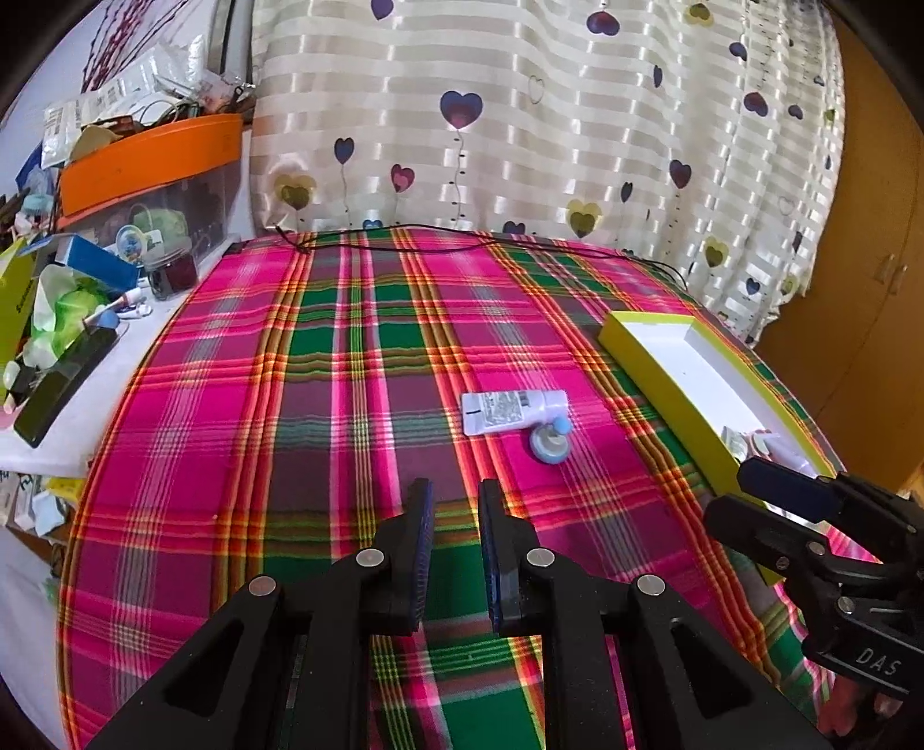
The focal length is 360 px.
Input: To move the plaid cloth at (277, 423) toward the middle of the image, do I slide it left or right?
A: right
B: left
Output: A
Input: Turning the picture 90 degrees clockwise into portrait, which half would hold the plaid cloth at (277, 423), the top or bottom?
A: bottom
B: top
Output: B
